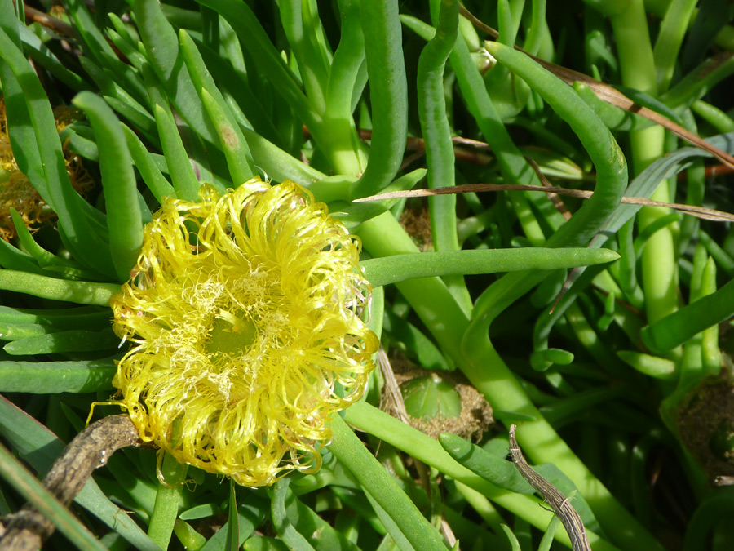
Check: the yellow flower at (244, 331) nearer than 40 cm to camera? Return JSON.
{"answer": true}
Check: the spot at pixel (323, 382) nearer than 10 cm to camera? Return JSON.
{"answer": false}
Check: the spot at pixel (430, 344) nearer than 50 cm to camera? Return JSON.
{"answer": true}
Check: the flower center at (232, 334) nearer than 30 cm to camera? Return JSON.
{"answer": true}
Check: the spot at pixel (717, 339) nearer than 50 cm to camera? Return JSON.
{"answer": true}
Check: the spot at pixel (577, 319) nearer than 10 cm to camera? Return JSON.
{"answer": false}
